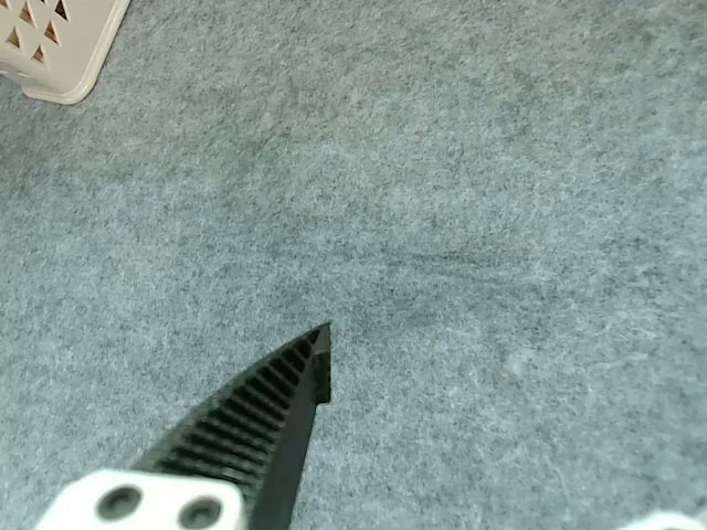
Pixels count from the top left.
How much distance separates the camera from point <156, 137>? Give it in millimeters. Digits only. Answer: 283
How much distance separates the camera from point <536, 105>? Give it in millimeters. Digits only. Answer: 205
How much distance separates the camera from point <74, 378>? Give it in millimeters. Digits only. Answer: 260
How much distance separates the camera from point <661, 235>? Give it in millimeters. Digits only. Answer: 176
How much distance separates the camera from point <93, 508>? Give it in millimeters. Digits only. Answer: 70
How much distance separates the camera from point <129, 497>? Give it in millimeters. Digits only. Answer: 74
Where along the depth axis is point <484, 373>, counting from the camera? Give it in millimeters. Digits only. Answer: 186
